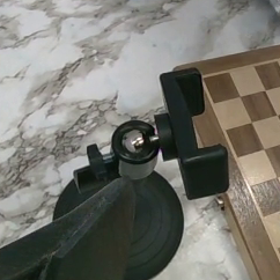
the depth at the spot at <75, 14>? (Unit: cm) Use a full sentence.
The spot at <75, 14> appears at a camera distance of 51.1 cm.
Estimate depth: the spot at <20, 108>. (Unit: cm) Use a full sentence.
The estimated depth of the spot at <20, 108> from the camera is 45.7 cm.
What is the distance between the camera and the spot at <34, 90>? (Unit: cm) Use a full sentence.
The estimated depth of the spot at <34, 90> from the camera is 46.6 cm.
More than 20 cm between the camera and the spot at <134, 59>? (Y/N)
Y
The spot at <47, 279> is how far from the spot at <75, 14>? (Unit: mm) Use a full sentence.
The distance separating the spot at <75, 14> and the spot at <47, 279> is roughly 461 mm.
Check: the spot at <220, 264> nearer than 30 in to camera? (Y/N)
Y
